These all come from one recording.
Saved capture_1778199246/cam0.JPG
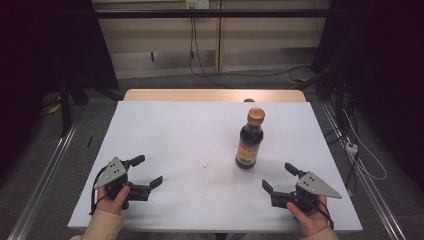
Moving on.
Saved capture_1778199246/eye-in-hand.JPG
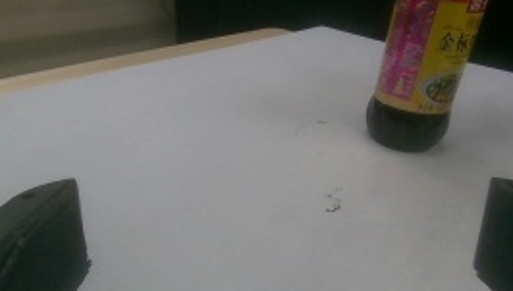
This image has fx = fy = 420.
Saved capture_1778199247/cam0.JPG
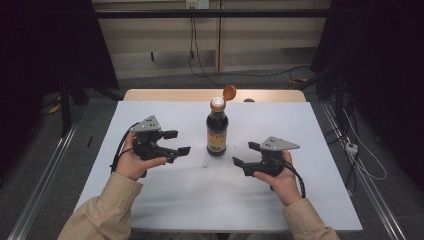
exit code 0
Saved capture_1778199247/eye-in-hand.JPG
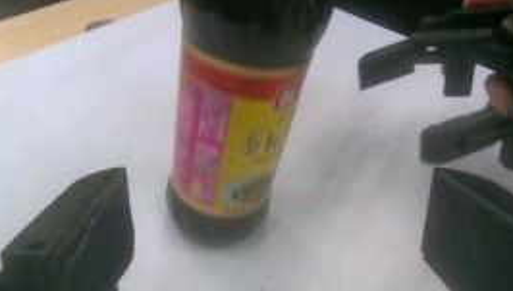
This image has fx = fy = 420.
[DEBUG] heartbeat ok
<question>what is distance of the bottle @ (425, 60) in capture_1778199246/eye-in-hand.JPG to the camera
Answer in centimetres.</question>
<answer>31.1 cm</answer>
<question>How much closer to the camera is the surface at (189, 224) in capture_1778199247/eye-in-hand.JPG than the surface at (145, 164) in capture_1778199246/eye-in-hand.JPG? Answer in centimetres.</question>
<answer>5.2 cm</answer>
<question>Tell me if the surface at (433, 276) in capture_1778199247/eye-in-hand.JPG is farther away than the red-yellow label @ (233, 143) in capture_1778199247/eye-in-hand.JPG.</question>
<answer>yes</answer>
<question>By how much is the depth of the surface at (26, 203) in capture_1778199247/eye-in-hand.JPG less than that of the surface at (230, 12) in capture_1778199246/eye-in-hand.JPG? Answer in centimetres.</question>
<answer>114.3 cm</answer>
